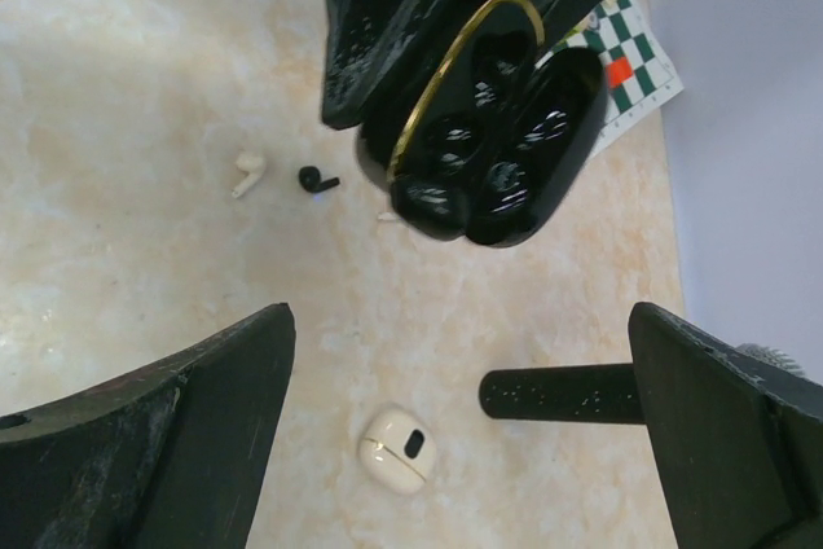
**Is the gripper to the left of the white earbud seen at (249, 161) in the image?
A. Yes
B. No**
B

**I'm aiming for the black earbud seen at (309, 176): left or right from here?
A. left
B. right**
A

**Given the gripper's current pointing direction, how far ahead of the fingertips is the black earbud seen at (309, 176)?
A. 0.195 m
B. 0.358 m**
A

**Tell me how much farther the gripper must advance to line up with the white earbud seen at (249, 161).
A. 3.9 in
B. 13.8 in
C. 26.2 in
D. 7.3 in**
D

